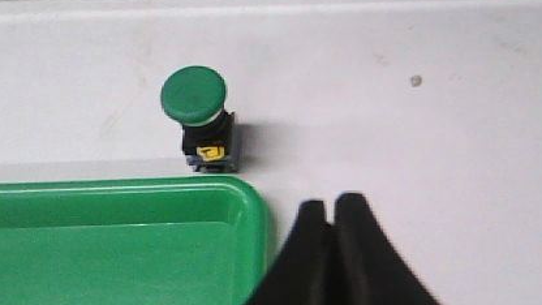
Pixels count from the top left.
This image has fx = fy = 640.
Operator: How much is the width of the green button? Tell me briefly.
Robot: I'd estimate 4 cm.
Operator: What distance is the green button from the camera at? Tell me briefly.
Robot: Around 37 cm.
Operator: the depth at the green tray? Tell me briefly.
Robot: Roughly 39 cm.
